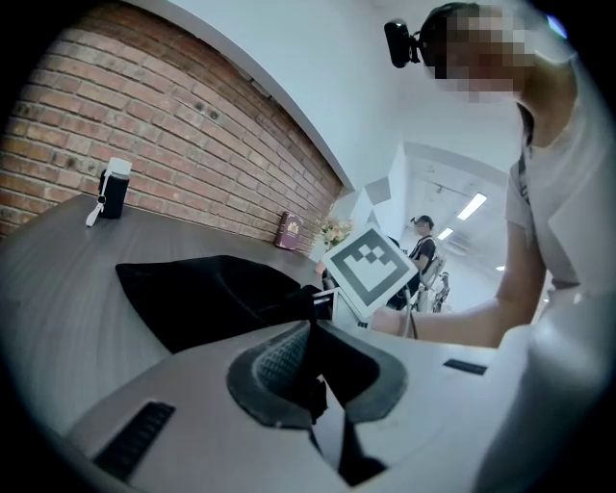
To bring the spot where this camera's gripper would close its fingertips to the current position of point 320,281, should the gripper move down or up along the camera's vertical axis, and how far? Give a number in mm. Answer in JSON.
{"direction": "down", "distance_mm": 99}

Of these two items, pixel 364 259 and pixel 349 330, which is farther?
pixel 364 259

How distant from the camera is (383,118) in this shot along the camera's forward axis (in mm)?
1020

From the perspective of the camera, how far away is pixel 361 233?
0.424ft

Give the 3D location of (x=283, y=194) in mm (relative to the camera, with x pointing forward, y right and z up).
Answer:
(837, -158, 317)

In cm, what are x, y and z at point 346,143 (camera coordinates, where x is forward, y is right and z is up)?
(83.6, 24.1, 68.5)

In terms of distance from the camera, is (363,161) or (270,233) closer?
(270,233)

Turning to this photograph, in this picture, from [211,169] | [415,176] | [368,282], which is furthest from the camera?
[415,176]

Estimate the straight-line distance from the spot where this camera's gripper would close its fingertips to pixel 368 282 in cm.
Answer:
4.6

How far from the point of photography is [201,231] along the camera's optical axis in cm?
49.8

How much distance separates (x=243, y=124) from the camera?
0.50 m

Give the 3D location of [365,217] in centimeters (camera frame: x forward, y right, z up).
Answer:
(142.3, 57.0, 30.4)

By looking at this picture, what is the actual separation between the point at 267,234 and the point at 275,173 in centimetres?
36.0

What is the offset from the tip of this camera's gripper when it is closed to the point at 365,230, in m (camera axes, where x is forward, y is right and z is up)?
(0.020, 0.044, 0.068)

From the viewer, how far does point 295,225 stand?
0.94 metres

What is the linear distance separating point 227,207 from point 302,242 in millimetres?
650

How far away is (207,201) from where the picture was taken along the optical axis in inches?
21.53

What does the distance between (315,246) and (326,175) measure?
61.3 cm

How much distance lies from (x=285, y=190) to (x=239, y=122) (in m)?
0.44

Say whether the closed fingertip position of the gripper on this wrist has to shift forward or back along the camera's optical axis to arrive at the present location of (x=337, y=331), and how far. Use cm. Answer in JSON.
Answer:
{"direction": "back", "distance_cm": 2.3}

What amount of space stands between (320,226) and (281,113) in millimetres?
890

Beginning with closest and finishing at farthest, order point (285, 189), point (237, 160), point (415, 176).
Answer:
point (237, 160) < point (285, 189) < point (415, 176)

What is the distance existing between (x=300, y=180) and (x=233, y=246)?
60.4cm

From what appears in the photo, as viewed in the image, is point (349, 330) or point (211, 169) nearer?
point (349, 330)

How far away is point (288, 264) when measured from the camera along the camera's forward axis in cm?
65.4

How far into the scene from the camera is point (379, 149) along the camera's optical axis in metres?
1.11

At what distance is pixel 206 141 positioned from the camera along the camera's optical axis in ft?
1.42
